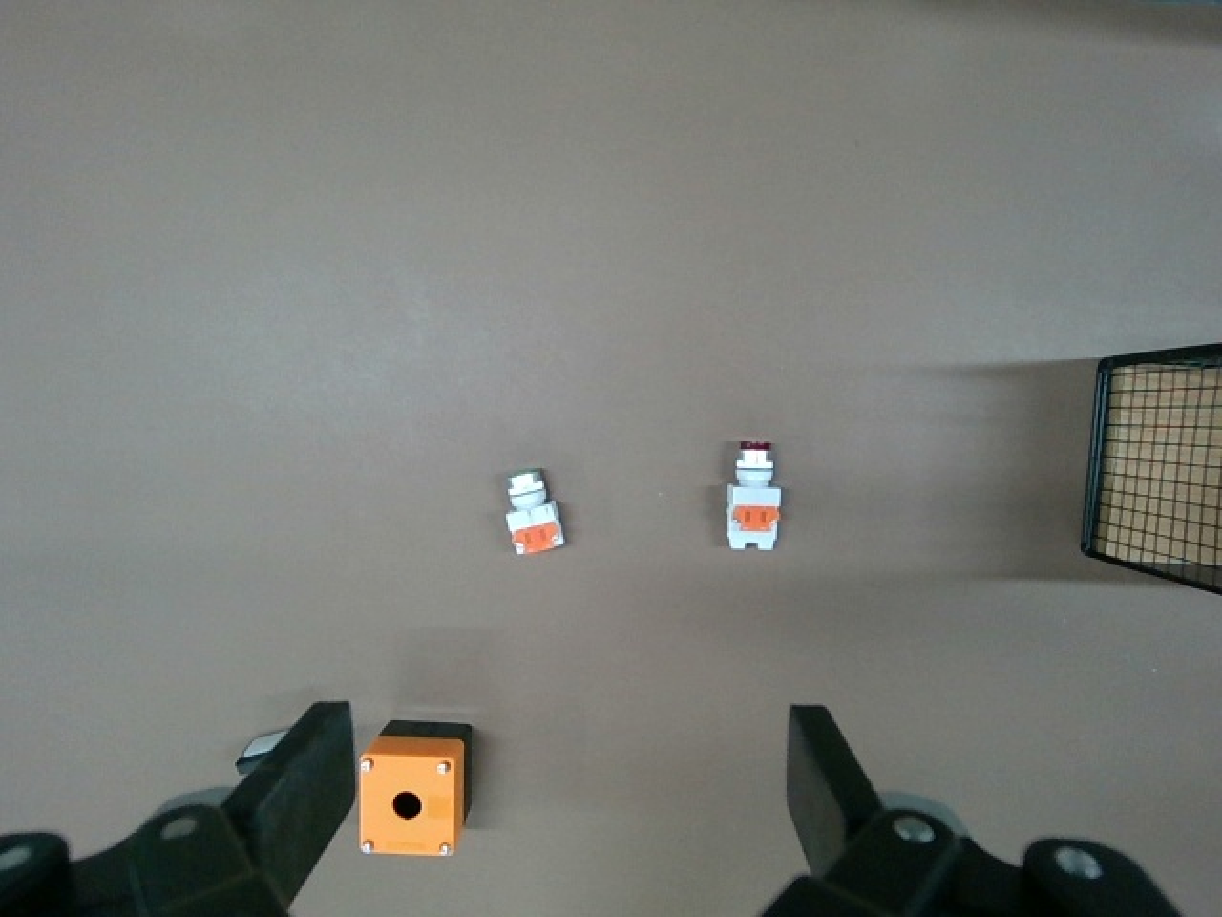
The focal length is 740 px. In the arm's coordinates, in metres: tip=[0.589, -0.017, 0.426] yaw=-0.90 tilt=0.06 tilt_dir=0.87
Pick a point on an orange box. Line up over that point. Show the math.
Orange box: at (417, 765)
Where the gripper would land: (612, 528)
Offset right in the picture ≈ -0.149 m
Offset up in the picture ≈ -0.169 m
Picture right, in the arm's axes = (cos(yaw), sin(yaw)) = (cos(-0.90), sin(-0.90)) = (0.622, -0.783)
Picture up, in the arm's axes = (-sin(yaw), cos(yaw)) = (0.783, 0.622)
Move = offset right * picture right + offset up * picture up = -0.149 * (0.622, -0.783) + (-0.169) * (0.783, 0.622) = (-0.225, 0.012) m
New position = tip + move = (0.589, -0.017) + (-0.225, 0.012) = (0.364, -0.005) m
Length of the move = sqrt((-0.225)^2 + 0.012^2) = 0.225 m
Lined up before moving (within 0.02 m)? 0.225 >= 0.02, so no
